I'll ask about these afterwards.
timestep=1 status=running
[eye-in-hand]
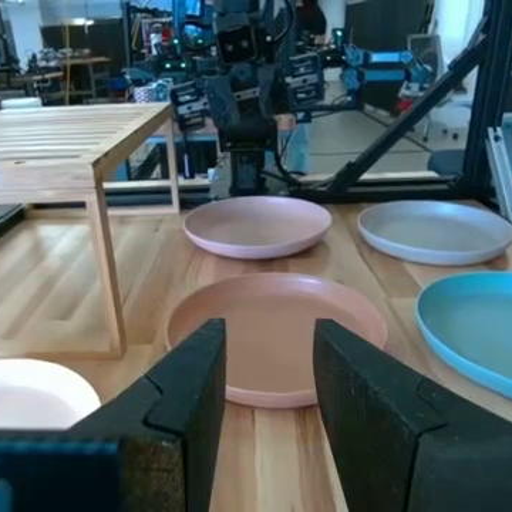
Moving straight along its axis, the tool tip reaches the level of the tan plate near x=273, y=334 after 27 cm.
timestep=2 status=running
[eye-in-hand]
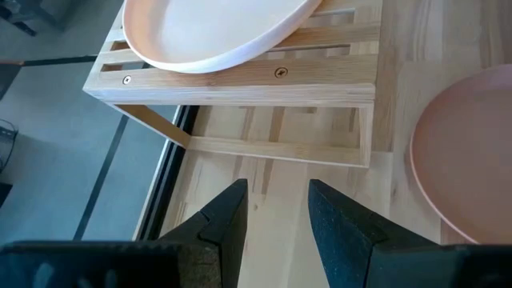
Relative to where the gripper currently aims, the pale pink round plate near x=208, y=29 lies 5 cm to the left and 7 cm up.
